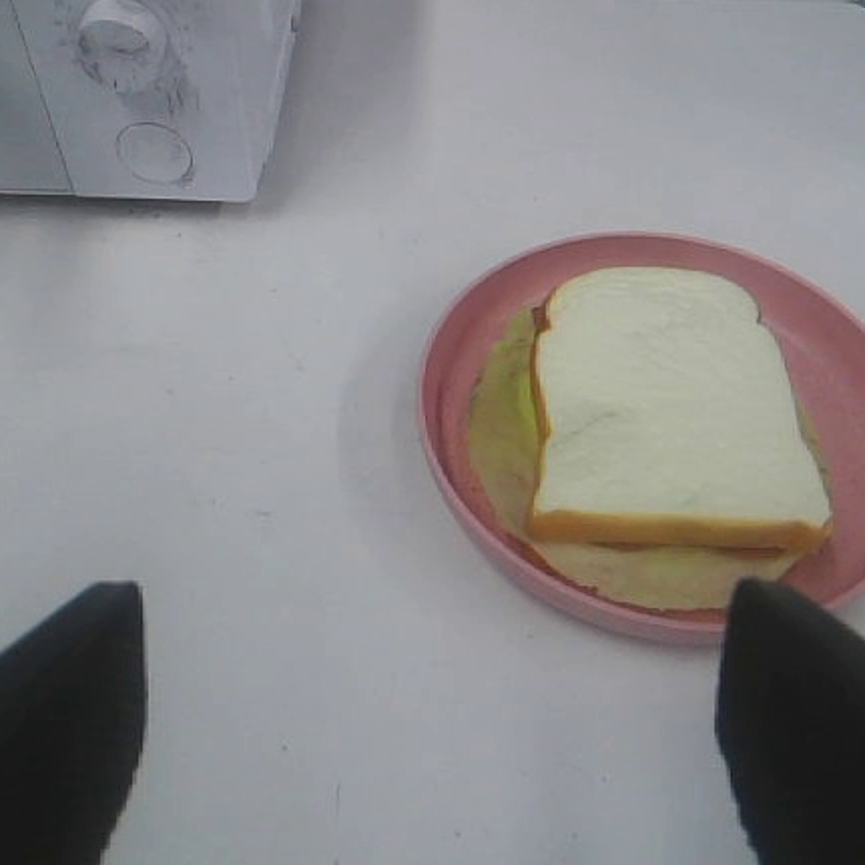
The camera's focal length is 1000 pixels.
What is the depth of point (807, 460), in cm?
38.0
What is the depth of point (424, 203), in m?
0.55
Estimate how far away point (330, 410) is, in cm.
45.6
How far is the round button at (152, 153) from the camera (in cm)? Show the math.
Actual span ≈ 3.4 cm
Endpoints: (119, 153), (189, 153)
Span in the image = 189 − 119 = 70 px
Depth = focal length × actual span / span in the image = 1000 × 3.4 / 70 = 48.6 cm
